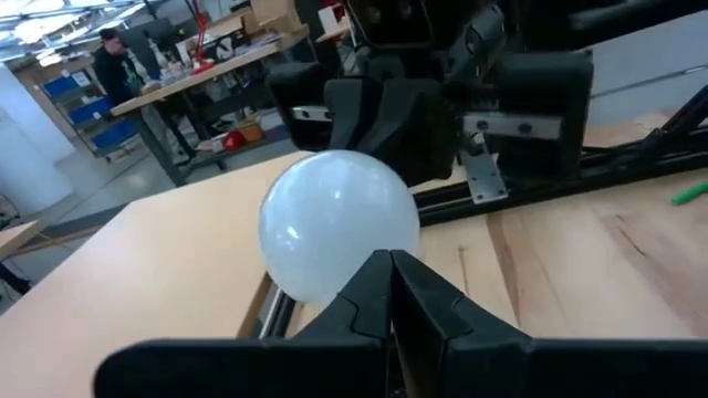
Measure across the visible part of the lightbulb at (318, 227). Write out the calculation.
True span ≈ 6.1 cm
Edge pixels: (264, 259), (402, 181)
Span in the image = √((402 − 264)² + (259 − 181)²) = 159 px
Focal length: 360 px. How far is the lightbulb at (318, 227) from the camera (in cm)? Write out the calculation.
Depth = focal length × true span ÷ span in the image = 360 × 6.1 ÷ 159 = 13.8 cm
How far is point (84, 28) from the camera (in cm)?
470.8
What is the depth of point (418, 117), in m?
0.18
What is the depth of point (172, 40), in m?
2.57
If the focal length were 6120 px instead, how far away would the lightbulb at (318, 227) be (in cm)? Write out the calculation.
Depth = focal length × true span ÷ span in the image = 6120 × 6.1 ÷ 159 = 234.8 cm
